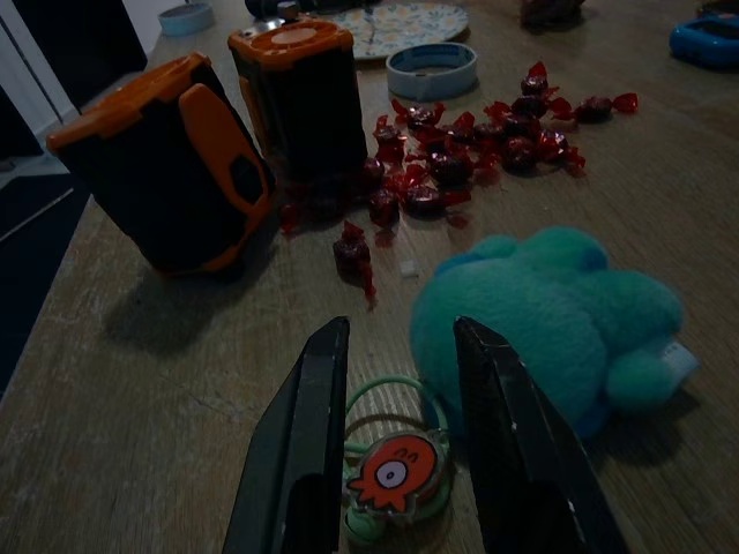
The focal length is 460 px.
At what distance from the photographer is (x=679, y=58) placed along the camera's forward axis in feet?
1.259

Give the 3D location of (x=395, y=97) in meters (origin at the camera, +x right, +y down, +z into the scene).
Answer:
(0.020, -0.157, 0.396)

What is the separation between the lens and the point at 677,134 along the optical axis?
11.75 inches

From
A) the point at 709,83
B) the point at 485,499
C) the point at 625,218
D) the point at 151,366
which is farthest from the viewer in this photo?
the point at 709,83

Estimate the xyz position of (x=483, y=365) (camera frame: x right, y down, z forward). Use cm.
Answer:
(2.2, 1.6, 9.0)

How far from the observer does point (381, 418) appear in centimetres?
17.2

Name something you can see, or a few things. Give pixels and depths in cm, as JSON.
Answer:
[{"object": "keys", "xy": [394, 471], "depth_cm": 14.9}]

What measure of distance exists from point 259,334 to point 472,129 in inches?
8.18

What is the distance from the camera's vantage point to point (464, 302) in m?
0.159

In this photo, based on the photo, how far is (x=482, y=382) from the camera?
9.1 centimetres

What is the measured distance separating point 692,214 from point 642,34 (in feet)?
0.952

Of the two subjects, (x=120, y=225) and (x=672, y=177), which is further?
(x=672, y=177)

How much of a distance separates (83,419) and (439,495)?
0.146 metres

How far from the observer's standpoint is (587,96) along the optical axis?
1.161ft

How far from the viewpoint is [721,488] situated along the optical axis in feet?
0.468

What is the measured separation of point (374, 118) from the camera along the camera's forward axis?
0.368m

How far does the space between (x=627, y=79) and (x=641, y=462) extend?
329 mm

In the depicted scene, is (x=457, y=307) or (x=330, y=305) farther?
(x=330, y=305)
